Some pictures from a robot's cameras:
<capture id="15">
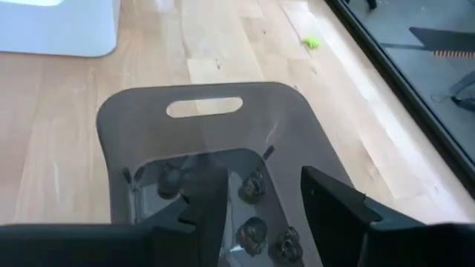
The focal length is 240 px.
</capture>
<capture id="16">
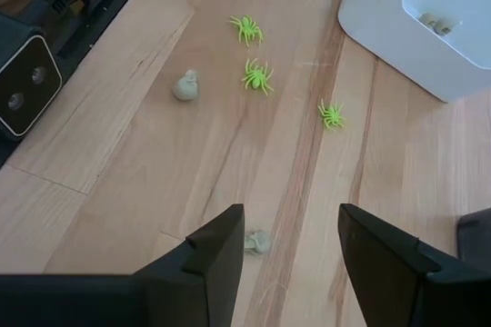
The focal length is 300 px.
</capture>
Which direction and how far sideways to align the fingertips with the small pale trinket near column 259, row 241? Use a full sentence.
Lining my fingers up with the small pale trinket near column 259, row 241 takes a sideways move of 14 mm to the left.

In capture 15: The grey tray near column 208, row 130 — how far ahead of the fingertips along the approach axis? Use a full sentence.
Depth-wise, along the approach, the grey tray near column 208, row 130 lies in front of the fingers by 91 mm.

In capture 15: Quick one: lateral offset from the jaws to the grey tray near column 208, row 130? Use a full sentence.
In the left-right direction, the grey tray near column 208, row 130 is displaced from the claw by 37 mm to the left.

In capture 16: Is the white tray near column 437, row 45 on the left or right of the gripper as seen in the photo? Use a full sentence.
To grasp the white tray near column 437, row 45, the jaws have to slide right.

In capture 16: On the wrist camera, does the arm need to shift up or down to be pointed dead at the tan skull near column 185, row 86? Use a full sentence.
To aim directly at the tan skull near column 185, row 86, the end effector must shift, in its own camera frame, up.

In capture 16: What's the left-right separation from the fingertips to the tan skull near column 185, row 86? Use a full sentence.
The lateral move that lines the hand up with the tan skull near column 185, row 86 is 66 mm to the left.

